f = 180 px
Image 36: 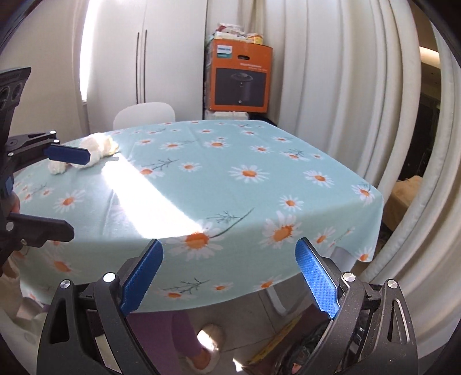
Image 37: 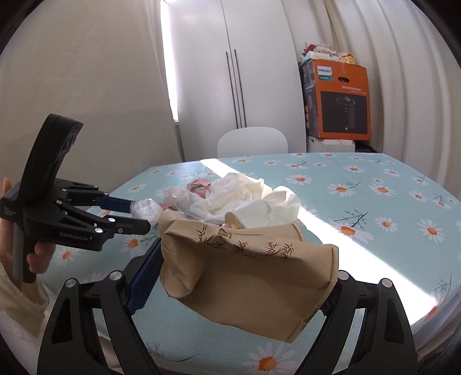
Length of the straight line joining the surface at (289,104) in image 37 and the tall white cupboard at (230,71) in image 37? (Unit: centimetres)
I get 49.1 cm.
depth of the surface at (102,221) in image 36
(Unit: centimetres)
I'd say 17.2 cm.
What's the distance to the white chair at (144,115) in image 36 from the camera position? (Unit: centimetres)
90.5 cm, roughly.
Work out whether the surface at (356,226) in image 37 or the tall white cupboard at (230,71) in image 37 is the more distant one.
The tall white cupboard at (230,71) in image 37 is farther.
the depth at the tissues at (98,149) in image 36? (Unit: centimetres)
Approximately 31.1 cm.
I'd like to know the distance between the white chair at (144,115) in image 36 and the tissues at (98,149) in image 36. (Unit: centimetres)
Best guess: 72.5 cm.
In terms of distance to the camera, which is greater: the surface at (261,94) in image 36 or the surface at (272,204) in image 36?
The surface at (261,94) in image 36, it's more distant.
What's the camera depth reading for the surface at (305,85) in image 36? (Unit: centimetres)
About 79.1 cm from the camera.
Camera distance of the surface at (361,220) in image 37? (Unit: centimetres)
It's about 20.1 cm away.
